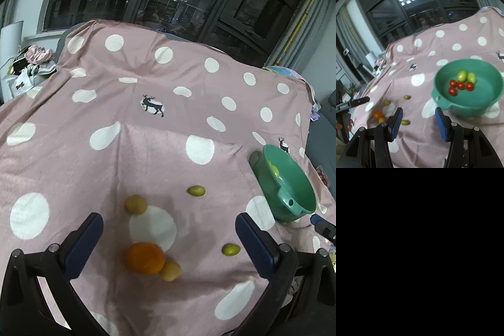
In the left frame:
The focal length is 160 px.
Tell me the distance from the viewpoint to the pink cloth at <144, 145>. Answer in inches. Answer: Roughly 11.1 in.
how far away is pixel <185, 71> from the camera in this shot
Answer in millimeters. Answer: Roughly 528 mm.
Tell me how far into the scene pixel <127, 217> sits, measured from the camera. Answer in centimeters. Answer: Roughly 19.9 cm.
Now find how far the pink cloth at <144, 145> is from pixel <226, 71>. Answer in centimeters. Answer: Roughly 55.1 cm.
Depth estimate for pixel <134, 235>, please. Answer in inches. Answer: Roughly 7.5 in.
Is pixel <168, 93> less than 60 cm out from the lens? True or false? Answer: True.
